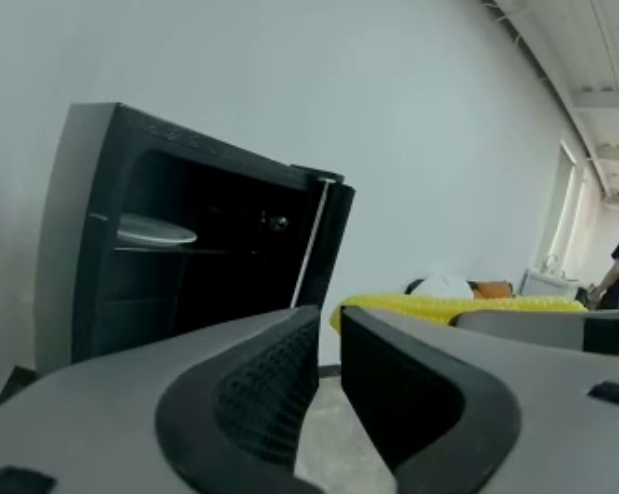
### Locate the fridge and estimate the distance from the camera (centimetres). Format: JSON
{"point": [178, 230], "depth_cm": 46.4}

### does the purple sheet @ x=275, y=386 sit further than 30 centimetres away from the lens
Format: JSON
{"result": null}

